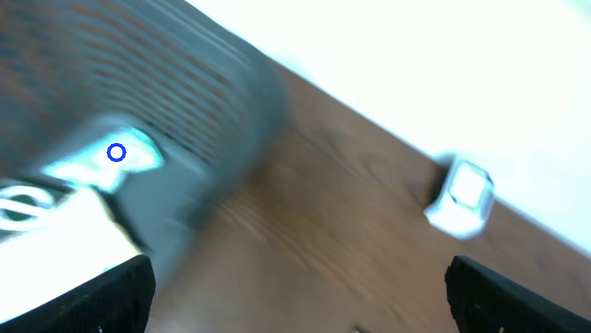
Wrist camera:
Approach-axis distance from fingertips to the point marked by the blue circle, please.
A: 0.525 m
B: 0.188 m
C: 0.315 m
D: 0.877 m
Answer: C
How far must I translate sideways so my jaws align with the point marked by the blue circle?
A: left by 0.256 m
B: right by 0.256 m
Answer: A
